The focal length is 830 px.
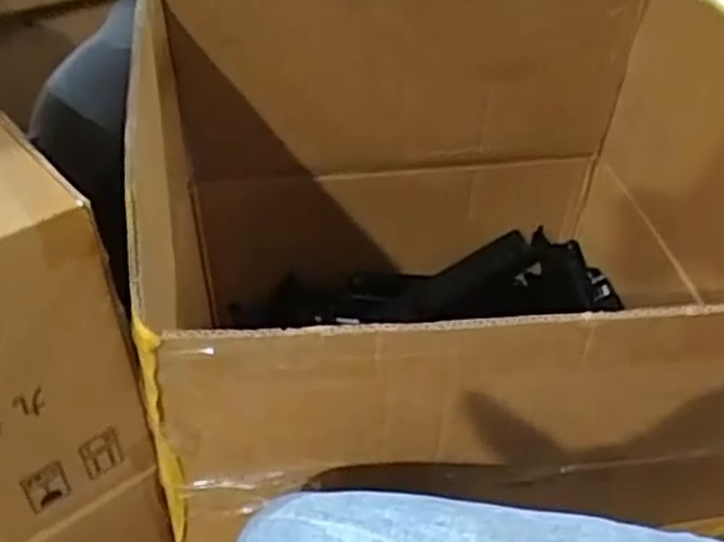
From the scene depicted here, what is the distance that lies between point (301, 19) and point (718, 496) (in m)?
0.596

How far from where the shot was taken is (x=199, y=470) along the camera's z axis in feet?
1.741

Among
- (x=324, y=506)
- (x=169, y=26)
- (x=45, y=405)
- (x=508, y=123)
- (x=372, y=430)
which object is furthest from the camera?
(x=508, y=123)

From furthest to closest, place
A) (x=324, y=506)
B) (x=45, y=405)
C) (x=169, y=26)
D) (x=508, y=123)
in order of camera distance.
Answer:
(x=508, y=123), (x=169, y=26), (x=45, y=405), (x=324, y=506)

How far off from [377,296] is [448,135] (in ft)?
0.894

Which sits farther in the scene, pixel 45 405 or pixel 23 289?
pixel 45 405

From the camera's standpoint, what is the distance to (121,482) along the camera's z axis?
2.259ft

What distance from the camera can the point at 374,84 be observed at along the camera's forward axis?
94.2 cm

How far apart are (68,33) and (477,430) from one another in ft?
4.266

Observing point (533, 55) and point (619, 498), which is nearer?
point (619, 498)

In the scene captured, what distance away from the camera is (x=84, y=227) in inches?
21.22

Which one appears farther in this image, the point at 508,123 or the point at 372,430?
the point at 508,123

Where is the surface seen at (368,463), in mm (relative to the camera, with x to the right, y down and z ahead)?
(5, 129, 545)

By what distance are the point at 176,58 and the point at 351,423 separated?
0.541 meters

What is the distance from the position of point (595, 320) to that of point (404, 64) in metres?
0.519

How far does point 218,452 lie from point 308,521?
103mm

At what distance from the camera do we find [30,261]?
1.723 feet

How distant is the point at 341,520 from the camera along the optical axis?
0.436 meters

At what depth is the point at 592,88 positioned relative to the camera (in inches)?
37.51

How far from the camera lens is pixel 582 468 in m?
0.571

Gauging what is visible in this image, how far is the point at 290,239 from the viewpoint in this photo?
44.05 inches

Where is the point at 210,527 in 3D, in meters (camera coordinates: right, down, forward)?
(-0.104, 0.179, 0.571)

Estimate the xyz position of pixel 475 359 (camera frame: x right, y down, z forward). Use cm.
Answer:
(6.8, 5.3, 48.8)
